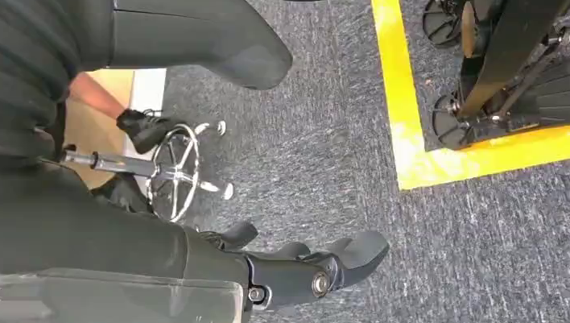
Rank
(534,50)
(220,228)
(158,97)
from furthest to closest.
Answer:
(158,97)
(220,228)
(534,50)

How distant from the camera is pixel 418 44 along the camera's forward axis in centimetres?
66.2

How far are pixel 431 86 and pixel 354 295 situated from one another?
0.41m

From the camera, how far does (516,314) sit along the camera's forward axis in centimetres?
48.0

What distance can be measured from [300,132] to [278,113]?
0.10 meters

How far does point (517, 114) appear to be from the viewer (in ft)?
1.61

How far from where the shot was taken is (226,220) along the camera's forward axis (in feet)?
3.13

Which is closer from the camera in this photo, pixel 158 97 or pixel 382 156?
pixel 382 156

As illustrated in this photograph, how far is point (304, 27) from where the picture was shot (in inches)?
34.92

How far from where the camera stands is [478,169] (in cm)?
54.8

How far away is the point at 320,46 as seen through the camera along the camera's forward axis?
839 mm

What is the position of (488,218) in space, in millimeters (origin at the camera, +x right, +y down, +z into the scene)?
(313, 88, 526)

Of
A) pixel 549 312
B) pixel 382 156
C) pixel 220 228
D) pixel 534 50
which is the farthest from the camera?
pixel 220 228

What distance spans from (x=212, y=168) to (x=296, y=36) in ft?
1.47

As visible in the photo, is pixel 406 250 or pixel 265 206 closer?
pixel 406 250

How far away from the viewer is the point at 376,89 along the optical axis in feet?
2.32

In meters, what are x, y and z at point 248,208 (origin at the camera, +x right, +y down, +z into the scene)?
(-0.094, 0.120, 0.905)

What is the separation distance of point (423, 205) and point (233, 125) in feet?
1.96

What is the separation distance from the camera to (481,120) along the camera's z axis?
1.719ft

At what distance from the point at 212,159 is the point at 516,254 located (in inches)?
31.35

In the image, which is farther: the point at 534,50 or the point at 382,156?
the point at 382,156

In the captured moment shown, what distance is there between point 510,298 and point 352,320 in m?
0.28

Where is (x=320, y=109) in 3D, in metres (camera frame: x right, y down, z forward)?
(0.083, -0.121, 0.799)
